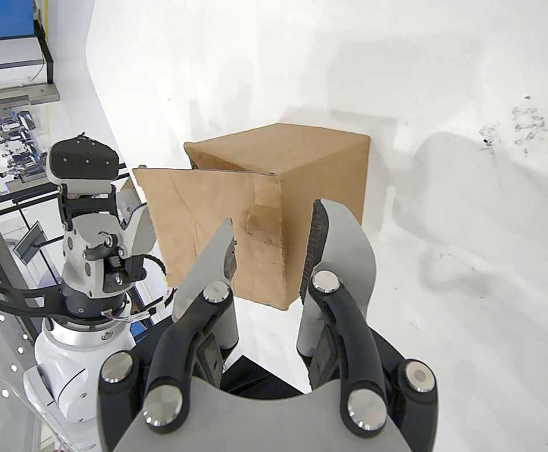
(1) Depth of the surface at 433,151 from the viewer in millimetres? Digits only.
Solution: 137
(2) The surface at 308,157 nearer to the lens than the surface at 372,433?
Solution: No.
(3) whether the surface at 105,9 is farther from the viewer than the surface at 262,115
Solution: Yes.
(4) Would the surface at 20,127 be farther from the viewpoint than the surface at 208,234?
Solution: Yes.
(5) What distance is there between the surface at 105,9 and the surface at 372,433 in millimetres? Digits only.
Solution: 516
